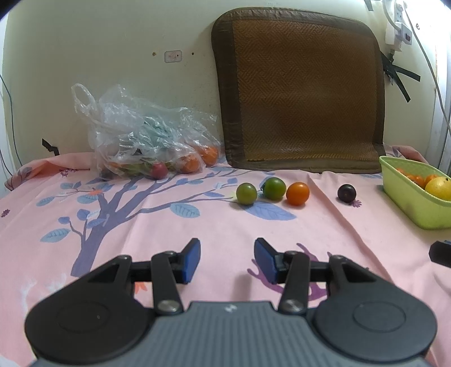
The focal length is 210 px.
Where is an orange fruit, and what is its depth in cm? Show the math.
Pixel: (297, 193)
Endpoints: (297, 181), (297, 206)
Apparent span = 206 - 181 = 25 px
Real span ≈ 3.0 cm
Distance from the camera = focal length · real span / apparent span = 210 · 3.0 / 25 = 25.2 cm
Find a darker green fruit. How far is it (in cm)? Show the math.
Pixel: (274, 188)
Endpoints: (263, 183), (284, 194)
Apparent span = √((284 - 263)² + (194 - 183)²) = 24 px
Real span ≈ 3.0 cm
Distance from the camera = focal length · real span / apparent span = 210 · 3.0 / 24 = 26.2 cm
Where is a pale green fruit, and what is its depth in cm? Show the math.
Pixel: (246, 193)
Endpoints: (246, 182), (246, 205)
Apparent span = 205 - 182 = 23 px
Real span ≈ 2.8 cm
Distance from the camera = focal length · real span / apparent span = 210 · 2.8 / 23 = 25.6 cm
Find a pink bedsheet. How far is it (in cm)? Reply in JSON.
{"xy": [183, 226], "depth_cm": 21.8}
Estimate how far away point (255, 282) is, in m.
0.15
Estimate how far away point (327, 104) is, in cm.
36.7
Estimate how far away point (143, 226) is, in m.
0.21
